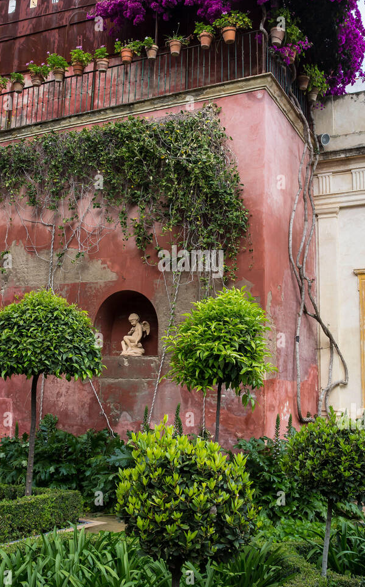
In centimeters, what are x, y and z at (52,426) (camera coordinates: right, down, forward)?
(-189, 193, 858)

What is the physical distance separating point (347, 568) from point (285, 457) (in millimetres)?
882

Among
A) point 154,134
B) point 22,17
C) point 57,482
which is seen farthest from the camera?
point 22,17

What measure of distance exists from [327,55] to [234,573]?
910cm

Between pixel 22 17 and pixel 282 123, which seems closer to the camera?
pixel 282 123

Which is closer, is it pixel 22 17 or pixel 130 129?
pixel 130 129

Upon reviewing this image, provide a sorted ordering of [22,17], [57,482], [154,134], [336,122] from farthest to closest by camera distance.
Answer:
[22,17] → [336,122] → [154,134] → [57,482]

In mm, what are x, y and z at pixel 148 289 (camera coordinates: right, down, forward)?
(-511, -64, 8852)

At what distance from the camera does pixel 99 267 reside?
9.32 metres

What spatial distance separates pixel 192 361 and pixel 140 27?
701cm

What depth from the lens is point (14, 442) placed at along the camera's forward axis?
8131mm

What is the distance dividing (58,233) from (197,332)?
14.3 feet

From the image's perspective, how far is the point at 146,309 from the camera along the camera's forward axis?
9534 millimetres

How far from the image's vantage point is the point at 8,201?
10.4 metres

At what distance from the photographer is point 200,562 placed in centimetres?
287

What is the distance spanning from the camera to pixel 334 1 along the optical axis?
9106 mm

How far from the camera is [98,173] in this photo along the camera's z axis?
950cm

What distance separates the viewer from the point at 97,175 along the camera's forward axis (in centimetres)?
945

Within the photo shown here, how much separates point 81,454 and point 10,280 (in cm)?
374

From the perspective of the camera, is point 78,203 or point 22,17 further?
point 22,17

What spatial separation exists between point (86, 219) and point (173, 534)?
7.39 metres

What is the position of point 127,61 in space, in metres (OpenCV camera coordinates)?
(-0.91, -3.85, 9.76)

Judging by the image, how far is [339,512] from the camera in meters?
6.37
